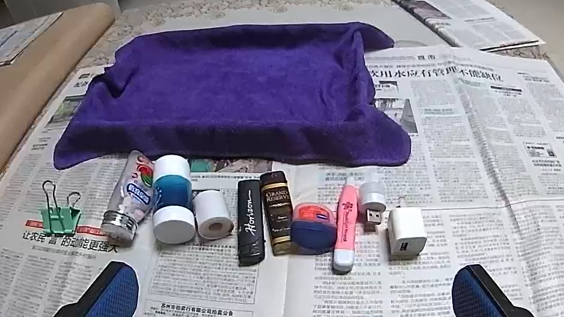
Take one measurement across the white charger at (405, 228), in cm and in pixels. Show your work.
True size: about 2.8 cm
Edge pixels: (387, 230), (424, 226)
Apparent size = sqrt((424 - 387)^2 + (230 - 226)^2) = 37 px
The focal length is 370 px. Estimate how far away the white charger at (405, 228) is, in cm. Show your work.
Distance = focal length * true size / apparent size = 370 * 2.8 / 37 = 28.0 cm
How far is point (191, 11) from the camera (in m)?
0.639
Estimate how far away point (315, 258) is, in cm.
28.2
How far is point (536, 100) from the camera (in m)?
0.397
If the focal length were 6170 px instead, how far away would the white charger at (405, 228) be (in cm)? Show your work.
Distance = focal length * true size / apparent size = 6170 * 2.8 / 37 = 466.9 cm
